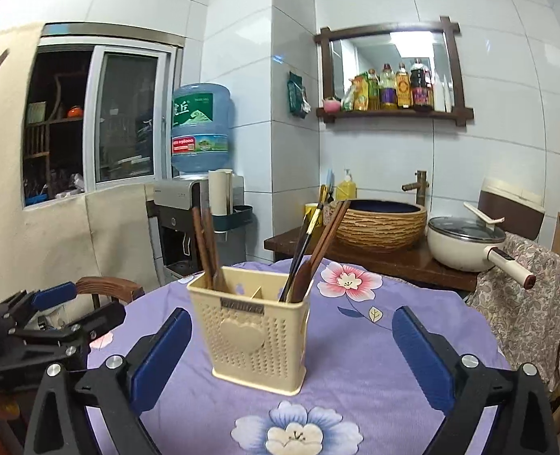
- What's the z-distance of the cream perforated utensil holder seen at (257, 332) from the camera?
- 26.3 cm
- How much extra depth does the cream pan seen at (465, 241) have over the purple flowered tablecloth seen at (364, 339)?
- 17.1 cm
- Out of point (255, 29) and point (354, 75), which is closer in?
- Point (255, 29)
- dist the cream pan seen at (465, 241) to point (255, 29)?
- 119.3 cm
